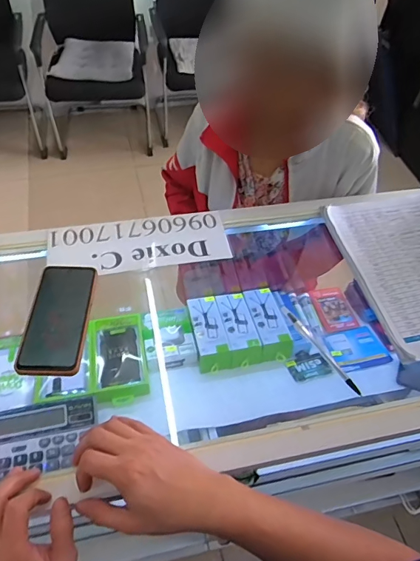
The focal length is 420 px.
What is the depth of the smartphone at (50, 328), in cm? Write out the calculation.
Edges: (63, 266), (45, 376)
Actual span parallel to the image plane ≈ 14.9 cm
Span in pixels = √((63 - 45)² + (376 - 266)²) = 111 px
Distance from the camera = focal length × actual span / span in pixels = 420 × 14.9 / 111 = 56.4 cm
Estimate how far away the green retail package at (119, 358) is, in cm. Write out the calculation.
Edges: (121, 314), (121, 400)
Actual span parallel to the image plane ≈ 16.6 cm
Span in pixels = 400 - 314 = 86 px
Distance from the camera = focal length × actual span / span in pixels = 420 × 16.6 / 86 = 81.1 cm
